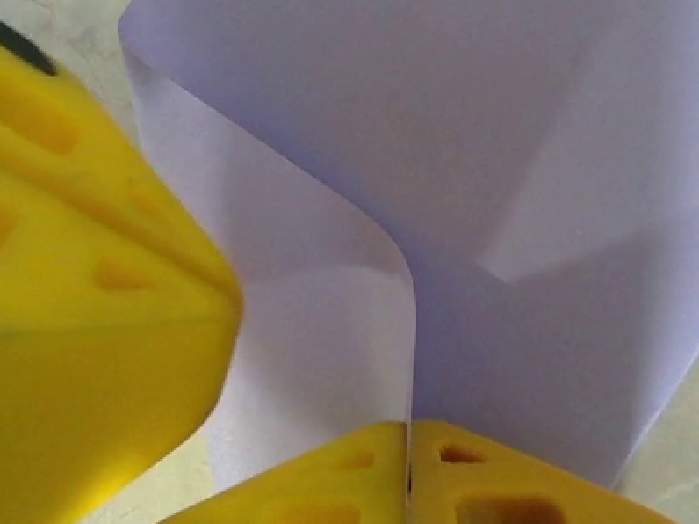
Identify whichever of pixel column 122, row 109 and the sheet at column 547, row 41 lies farther from the camera.
a) pixel column 122, row 109
b) the sheet at column 547, row 41
Answer: a
Identify whichever of pixel column 457, row 183 and pixel column 208, row 211 lies farther from the camera.
a) pixel column 457, row 183
b) pixel column 208, row 211
Answer: b
Could you tell me how far apart pixel column 122, row 109 and the sheet at column 547, row 41 really are?
a) 14.3 cm
b) 1.9 cm
c) 3.7 cm
d) 7.3 cm
Answer: d
If I'm looking through this camera, how far away is pixel column 290, row 81?
a) 10.1 cm
b) 40.0 cm
c) 5.1 cm
d) 20.1 cm
Answer: a
Is pixel column 255, row 218 at less than 6 cm from the camera?
a) Yes
b) No
Answer: b
How far are pixel column 290, row 81 and pixel column 288, row 227 from each other?
Answer: 2.2 cm
From this vantage point, how far off is pixel column 360, row 57?
a) 41.9 cm
b) 19.9 cm
c) 9.5 cm
d) 4.5 cm
Answer: c
